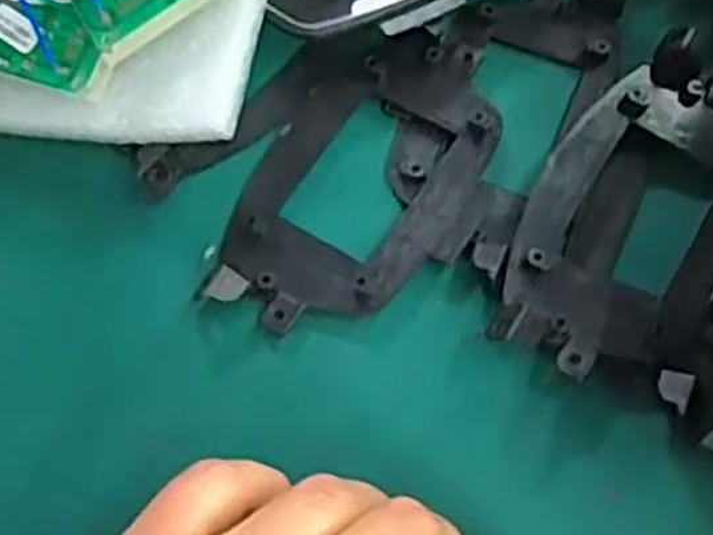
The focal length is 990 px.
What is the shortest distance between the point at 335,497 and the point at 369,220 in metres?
0.11

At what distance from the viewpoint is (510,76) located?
332mm

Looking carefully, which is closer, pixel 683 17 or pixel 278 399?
pixel 278 399

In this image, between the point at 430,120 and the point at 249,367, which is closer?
the point at 249,367

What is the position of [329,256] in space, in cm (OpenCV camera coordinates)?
(-0.8, -0.3, 30.6)

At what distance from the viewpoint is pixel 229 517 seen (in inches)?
9.13

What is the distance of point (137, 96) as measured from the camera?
0.31m

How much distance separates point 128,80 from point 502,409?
6.05 inches

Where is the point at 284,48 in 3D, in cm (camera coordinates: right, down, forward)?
(-2.5, -7.5, 34.0)

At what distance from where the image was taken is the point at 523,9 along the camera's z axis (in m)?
0.34

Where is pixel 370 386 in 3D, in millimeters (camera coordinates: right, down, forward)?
(4, 35, 292)

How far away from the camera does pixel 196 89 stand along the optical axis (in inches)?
12.15

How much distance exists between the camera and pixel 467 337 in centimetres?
29.6

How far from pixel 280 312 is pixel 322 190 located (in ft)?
0.14

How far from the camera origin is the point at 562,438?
0.931 feet

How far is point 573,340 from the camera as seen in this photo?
282 millimetres

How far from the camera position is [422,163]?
316mm

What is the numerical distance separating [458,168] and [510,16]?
64 mm

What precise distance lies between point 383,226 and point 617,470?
3.98 inches

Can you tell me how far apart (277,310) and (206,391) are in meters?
0.03
